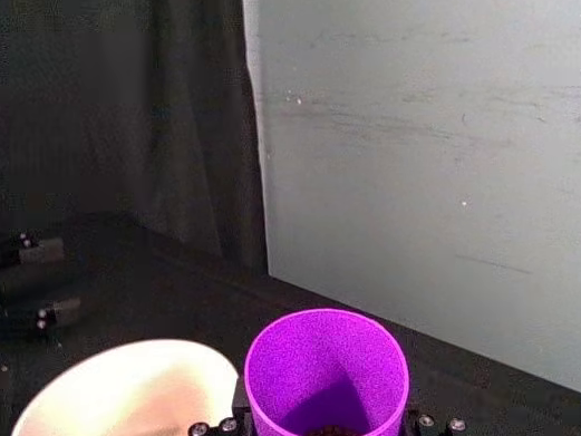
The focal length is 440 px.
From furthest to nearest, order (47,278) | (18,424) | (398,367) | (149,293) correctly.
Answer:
(47,278) → (149,293) → (18,424) → (398,367)

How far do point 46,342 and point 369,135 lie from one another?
0.558 metres

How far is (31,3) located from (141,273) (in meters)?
0.468

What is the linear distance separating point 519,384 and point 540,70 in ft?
1.328

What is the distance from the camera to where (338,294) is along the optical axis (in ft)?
2.961

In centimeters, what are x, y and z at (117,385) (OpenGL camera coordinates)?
(-12.7, -12.3, -31.8)

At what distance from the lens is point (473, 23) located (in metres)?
0.598

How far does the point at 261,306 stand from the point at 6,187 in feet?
1.731

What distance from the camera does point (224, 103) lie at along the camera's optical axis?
0.841 meters

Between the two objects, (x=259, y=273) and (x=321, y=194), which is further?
(x=321, y=194)

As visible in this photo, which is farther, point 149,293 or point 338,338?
point 149,293

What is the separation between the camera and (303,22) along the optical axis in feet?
2.516

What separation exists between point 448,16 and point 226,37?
38.7 centimetres

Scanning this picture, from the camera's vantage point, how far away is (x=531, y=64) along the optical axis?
568 millimetres

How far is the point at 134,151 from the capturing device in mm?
840

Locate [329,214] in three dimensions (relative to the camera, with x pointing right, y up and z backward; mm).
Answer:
(76, 6, -854)

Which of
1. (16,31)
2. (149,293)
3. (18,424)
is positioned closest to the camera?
(18,424)

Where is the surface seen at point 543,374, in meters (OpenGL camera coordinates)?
(0.399, -0.246, -0.677)

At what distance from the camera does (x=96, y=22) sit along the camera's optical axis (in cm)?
74.3

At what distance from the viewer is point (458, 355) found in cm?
40.6

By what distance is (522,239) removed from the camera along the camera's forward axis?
2.088 ft

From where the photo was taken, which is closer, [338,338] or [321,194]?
[338,338]

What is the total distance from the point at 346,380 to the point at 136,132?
76.9cm
